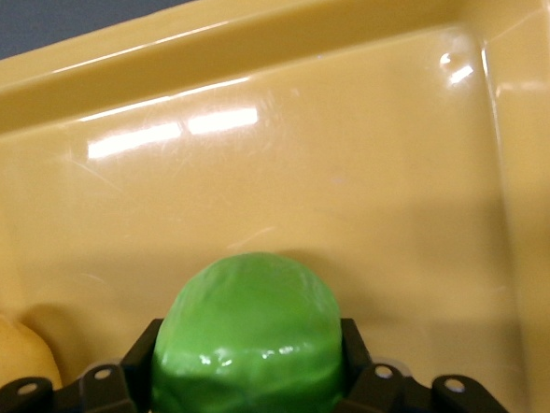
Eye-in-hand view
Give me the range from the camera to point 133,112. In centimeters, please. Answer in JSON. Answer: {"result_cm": 18}
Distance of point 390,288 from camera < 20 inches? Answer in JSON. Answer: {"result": true}
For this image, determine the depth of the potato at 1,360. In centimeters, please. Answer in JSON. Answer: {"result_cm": 16}
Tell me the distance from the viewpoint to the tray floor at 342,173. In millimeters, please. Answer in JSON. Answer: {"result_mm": 167}
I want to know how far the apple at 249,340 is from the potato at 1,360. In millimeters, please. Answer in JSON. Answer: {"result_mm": 127}
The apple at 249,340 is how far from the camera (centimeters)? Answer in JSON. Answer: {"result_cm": 12}
